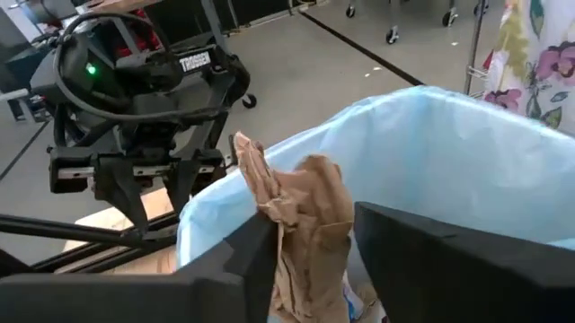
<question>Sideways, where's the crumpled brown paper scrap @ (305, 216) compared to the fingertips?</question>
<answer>Left 0.5 cm.</answer>
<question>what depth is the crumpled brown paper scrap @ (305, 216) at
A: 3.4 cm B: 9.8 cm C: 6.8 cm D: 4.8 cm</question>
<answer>B</answer>
